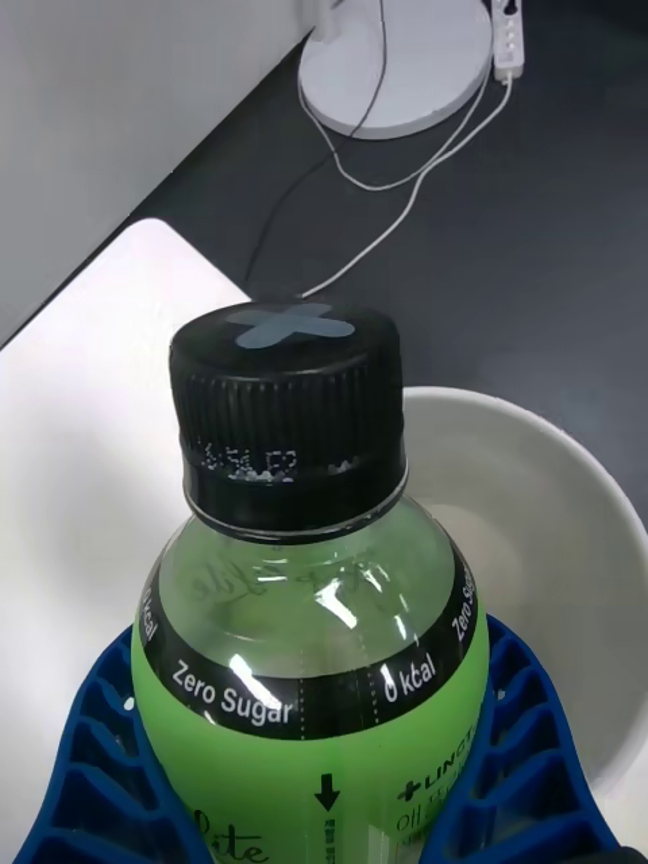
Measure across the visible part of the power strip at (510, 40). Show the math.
Physical size: about 7.7 cm
Edge pixels: (494, 41), (522, 40)
Size in pixels = sqrt((522 - 494)^2 + (41 - 40)^2) = 28 px
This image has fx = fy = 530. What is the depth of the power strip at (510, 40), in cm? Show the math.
Distance = focal length * physical size / size in pixels = 530 * 7.7 / 28 = 145.8 cm
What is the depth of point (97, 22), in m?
1.28
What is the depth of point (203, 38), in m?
1.48
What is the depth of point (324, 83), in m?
1.59
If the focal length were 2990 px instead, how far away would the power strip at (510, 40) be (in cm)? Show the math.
Distance = focal length * physical size / size in pixels = 2990 * 7.7 / 28 = 822.2 cm
